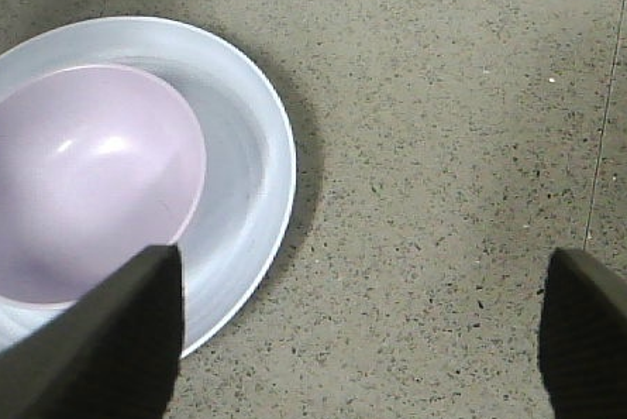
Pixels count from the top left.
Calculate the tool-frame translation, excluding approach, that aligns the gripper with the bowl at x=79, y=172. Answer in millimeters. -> Move the gripper 166 millimeters to the left and 104 millimeters down.
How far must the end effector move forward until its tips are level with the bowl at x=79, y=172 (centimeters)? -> 27.0 centimeters more.
